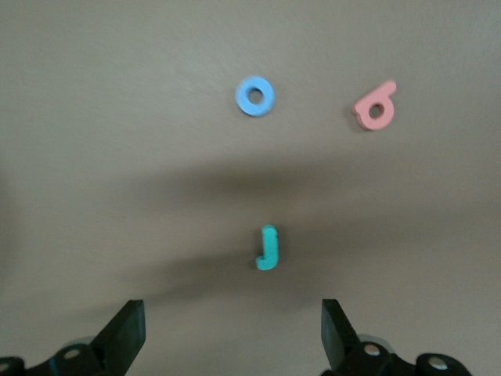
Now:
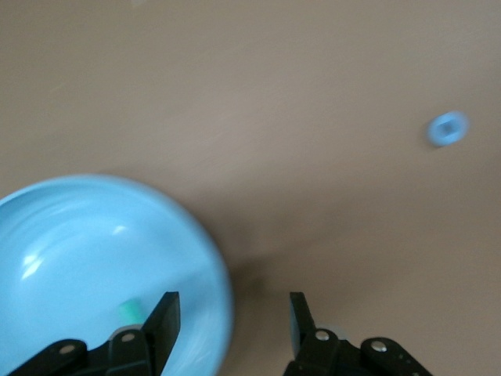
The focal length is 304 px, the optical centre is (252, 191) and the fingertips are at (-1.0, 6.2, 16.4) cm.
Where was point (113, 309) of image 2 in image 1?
out of view
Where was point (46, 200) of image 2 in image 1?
out of view
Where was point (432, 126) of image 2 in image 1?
[239, 88]
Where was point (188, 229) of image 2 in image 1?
out of view
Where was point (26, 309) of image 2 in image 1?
out of view
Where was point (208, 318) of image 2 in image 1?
out of view
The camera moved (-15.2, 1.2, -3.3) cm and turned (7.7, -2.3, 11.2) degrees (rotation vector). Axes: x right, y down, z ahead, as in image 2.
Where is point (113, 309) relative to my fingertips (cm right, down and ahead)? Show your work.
Match in image 1: out of view, so can't triangulate
Depth by eye ≈ 22.9 cm
Right of the camera = (x - centre x) · depth / focal length = (113 - 252) · 22.9 / 304 = -10.5 cm
Down from the camera = (y - centre y) · depth / focal length = (309 - 191) · 22.9 / 304 = 8.9 cm
From the fingertips = (right, down, depth) - fingertips = (-10.5, 8.9, 22.9) - (-1.0, 6.2, 16.4) = (-9.5, 2.7, 6.5) cm
Between the fingers? no
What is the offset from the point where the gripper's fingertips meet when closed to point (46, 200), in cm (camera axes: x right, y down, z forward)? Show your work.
Match in image 1: out of view, so can't triangulate
Depth by eye ≈ 21.5 cm
Right of the camera ≈ -14.8 cm
Down from the camera ≈ 0.6 cm
From the fingertips = (right, down, depth) - fingertips = (-14.8, 0.6, 21.5) - (-1.0, 6.2, 16.4) = (-13.8, -5.6, 5.1) cm
Between the fingers? no
